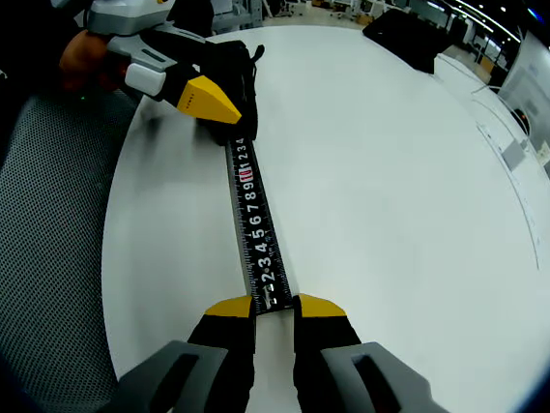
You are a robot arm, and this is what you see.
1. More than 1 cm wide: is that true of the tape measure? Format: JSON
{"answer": true}
